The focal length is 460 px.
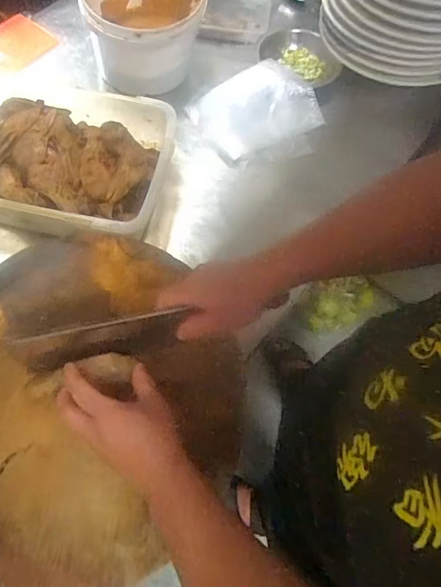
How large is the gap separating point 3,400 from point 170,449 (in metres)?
0.23

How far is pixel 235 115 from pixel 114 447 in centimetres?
58.4

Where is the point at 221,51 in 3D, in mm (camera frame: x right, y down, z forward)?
(3, -517, 888)

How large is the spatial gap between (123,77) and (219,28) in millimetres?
247

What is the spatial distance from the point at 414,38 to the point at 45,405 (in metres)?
0.77

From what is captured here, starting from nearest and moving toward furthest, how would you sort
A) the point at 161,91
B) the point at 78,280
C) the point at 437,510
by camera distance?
the point at 437,510
the point at 78,280
the point at 161,91

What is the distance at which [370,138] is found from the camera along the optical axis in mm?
845

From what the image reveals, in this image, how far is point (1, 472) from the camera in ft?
1.77

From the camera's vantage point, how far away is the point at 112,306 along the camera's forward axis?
0.62 metres

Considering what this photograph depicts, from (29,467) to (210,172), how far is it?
521 mm

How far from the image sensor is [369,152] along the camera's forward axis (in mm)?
835

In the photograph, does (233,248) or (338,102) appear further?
(338,102)

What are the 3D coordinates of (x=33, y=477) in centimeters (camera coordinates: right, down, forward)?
(-21.0, 19.4, 53.8)

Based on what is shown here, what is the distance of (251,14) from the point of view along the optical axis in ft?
2.92

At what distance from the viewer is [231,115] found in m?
0.80

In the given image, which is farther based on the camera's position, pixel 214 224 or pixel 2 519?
pixel 214 224

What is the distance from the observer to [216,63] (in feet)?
2.87

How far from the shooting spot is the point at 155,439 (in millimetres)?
487

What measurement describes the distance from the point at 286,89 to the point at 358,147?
172 millimetres

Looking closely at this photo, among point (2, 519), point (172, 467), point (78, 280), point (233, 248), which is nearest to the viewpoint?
point (172, 467)

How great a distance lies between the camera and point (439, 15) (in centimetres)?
66.4

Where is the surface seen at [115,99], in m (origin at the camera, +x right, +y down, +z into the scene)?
(-0.173, -0.323, 0.688)

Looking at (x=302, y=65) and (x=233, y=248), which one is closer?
(x=233, y=248)
